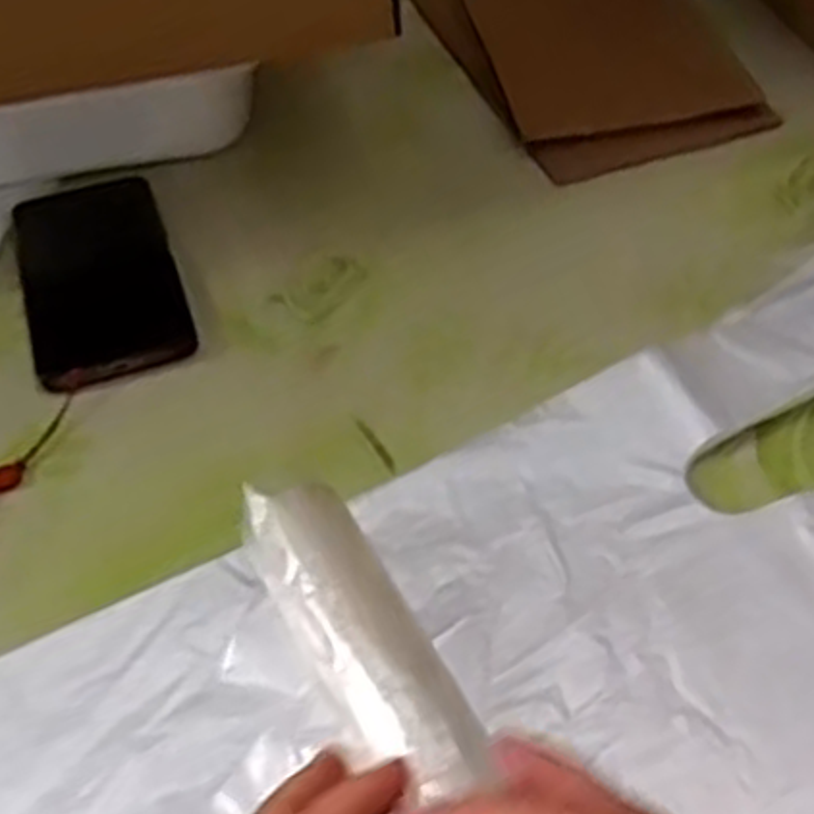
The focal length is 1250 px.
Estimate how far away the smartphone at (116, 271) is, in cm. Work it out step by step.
Edge pixels: (69, 189), (122, 378)
Physical size across the line of sight ≈ 10.4 cm
Size in pixels = √((122 - 69)² + (378 - 189)²) = 196 px
Depth = focal length · physical size / size in pixels = 1250 · 10.4 / 196 = 66.3 cm
